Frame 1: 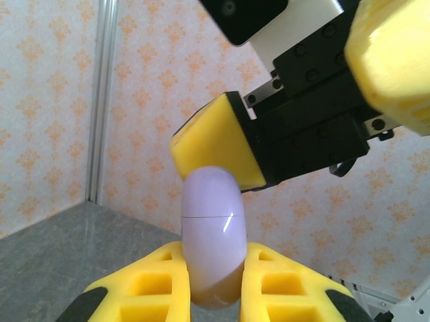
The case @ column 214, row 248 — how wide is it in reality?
1.9 cm.
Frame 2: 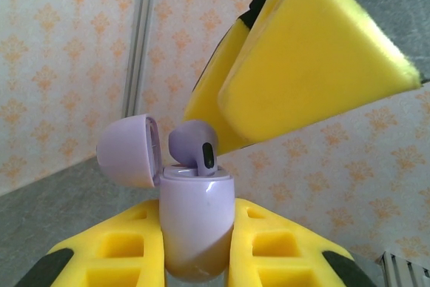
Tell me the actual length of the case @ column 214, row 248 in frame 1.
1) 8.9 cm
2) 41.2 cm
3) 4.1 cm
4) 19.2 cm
3
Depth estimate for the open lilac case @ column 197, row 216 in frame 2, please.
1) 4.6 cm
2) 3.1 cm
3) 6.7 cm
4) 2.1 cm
3
